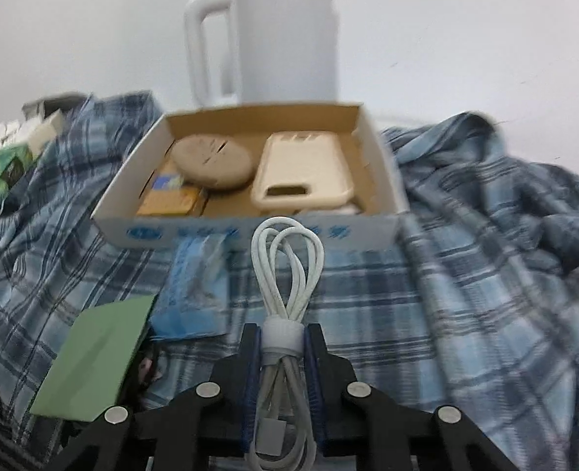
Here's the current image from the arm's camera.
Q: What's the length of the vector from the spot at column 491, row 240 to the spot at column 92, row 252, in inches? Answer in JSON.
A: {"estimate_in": 13.6}
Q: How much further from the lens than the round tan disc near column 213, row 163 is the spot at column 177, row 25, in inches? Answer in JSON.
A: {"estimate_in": 5.0}
